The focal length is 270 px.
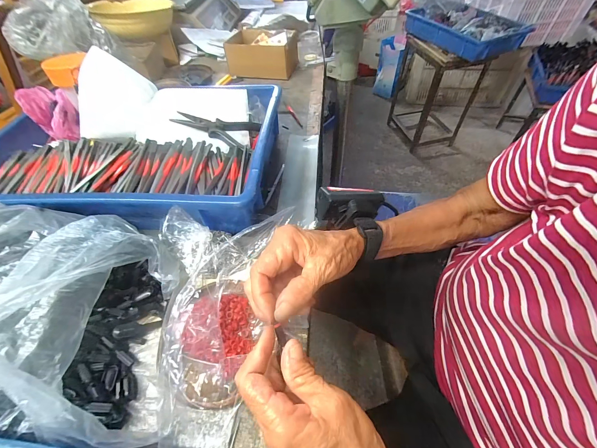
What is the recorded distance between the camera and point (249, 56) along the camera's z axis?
593 mm

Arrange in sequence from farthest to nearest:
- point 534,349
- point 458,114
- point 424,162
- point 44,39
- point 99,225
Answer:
1. point 458,114
2. point 424,162
3. point 44,39
4. point 99,225
5. point 534,349

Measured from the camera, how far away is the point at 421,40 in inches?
45.40

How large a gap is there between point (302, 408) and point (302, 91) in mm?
595

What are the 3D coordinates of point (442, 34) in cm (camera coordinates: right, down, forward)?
(57.0, -75.0, 106.9)

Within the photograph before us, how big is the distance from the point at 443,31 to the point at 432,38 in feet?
0.15

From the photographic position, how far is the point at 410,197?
1077 mm

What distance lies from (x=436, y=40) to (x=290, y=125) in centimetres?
99.0

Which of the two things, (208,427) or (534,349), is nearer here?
(534,349)

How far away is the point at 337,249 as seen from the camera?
0.23 m

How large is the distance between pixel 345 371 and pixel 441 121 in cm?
153.4

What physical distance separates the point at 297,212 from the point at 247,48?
43.1 centimetres

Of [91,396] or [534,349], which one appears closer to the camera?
[534,349]

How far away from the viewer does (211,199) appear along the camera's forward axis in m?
0.29

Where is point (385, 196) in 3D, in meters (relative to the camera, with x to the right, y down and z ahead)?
(0.344, -0.109, 1.067)

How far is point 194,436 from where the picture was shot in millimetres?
227

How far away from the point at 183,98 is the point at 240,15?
75.2cm

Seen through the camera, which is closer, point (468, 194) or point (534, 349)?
point (534, 349)

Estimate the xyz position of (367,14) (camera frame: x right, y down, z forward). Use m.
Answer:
(0.108, -0.328, 0.423)

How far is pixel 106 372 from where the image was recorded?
0.25 metres

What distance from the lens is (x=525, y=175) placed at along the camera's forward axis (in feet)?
0.80

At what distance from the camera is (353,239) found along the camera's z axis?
0.828ft

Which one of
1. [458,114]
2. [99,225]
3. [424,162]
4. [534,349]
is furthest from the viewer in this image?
[458,114]
